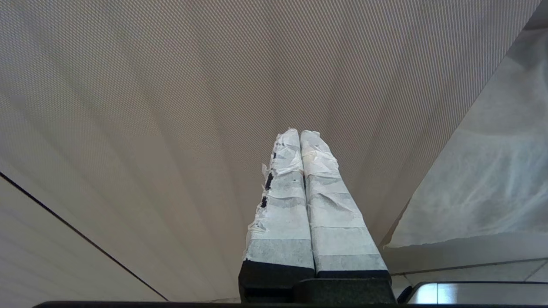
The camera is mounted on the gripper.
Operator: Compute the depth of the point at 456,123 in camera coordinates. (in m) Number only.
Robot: 0.253
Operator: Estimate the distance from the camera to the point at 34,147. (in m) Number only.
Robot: 0.237
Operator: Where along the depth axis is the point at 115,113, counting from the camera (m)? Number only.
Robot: 0.216
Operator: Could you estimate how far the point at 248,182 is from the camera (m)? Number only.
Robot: 0.296
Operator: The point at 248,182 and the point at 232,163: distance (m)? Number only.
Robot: 0.036
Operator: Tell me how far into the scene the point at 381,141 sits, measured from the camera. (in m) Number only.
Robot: 0.264
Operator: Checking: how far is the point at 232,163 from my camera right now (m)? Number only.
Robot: 0.270
